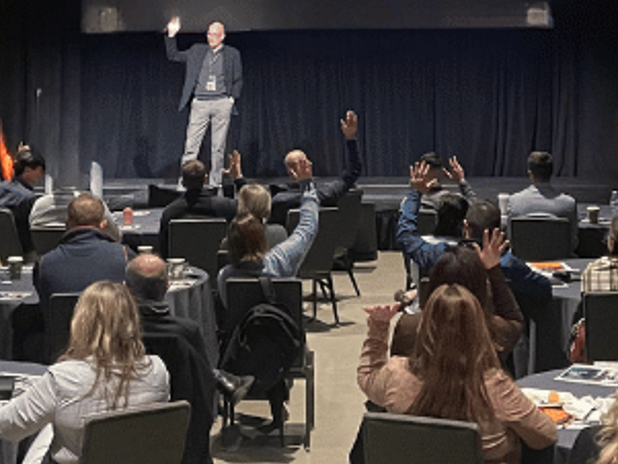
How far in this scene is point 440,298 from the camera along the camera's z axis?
442 centimetres

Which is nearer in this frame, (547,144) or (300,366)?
(300,366)

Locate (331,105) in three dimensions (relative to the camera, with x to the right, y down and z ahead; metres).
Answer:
(0.25, -1.38, 17.82)

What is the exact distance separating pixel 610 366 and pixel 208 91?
10.0 m

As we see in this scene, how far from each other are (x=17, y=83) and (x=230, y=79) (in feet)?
8.91

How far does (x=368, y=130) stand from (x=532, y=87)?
6.02 feet

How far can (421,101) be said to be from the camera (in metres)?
17.7

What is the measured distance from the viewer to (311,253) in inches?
432

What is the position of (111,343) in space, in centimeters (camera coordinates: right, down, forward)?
(-58, 33, 487)

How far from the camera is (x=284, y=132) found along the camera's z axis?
58.5 feet

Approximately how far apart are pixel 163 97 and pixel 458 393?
13.5 m

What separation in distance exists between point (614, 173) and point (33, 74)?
20.4 ft

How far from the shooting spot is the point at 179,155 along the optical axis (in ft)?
58.1

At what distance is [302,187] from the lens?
11.7 m

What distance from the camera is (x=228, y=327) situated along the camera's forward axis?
7.68 meters

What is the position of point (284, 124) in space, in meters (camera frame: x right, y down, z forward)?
(-0.27, -1.18, 17.83)

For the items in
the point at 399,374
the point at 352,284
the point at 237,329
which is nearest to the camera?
the point at 399,374

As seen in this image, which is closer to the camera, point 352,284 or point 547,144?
point 352,284

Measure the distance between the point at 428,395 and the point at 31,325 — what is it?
10.7ft

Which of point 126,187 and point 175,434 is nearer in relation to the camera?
point 175,434

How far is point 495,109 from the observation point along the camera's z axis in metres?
17.6

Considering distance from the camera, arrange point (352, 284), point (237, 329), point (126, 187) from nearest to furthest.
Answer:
point (237, 329)
point (352, 284)
point (126, 187)

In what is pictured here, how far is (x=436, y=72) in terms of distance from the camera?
58.0 ft
